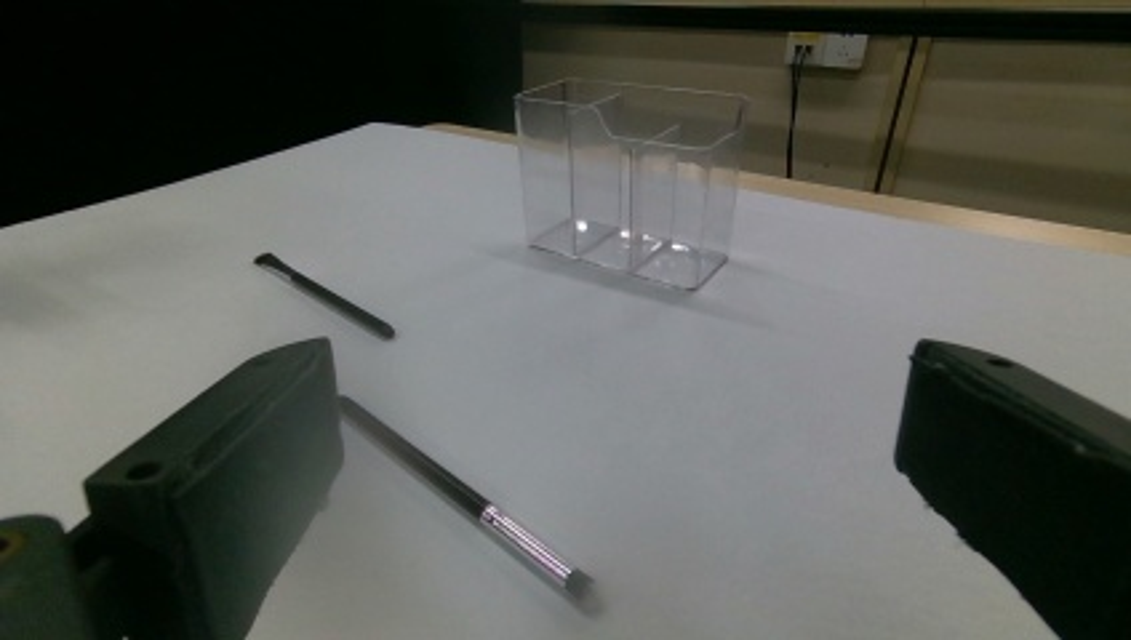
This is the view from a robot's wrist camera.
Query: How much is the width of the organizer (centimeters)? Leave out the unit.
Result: 13
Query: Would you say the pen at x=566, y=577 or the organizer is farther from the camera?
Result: organizer
